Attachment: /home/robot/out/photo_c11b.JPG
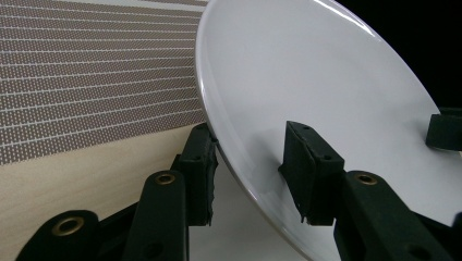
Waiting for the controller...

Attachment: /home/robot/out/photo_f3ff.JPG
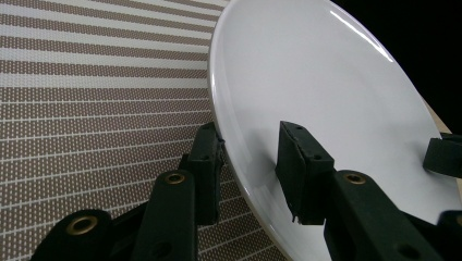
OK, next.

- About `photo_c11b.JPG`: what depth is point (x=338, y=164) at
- 7.3 centimeters
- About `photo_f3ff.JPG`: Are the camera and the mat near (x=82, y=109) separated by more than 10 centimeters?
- yes
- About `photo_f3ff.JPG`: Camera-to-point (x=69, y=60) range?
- 17.3 centimeters
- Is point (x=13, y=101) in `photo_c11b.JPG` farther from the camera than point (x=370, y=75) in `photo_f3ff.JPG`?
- no
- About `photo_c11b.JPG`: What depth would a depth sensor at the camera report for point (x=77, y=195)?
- 14.6 centimeters
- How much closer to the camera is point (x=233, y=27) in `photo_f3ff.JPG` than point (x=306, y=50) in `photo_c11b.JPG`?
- 4.4 centimeters
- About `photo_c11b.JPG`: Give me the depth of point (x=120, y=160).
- 16.7 centimeters
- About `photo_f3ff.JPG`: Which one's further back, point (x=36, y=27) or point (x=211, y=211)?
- point (x=36, y=27)
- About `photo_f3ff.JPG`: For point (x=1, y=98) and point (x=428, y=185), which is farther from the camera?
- point (x=428, y=185)
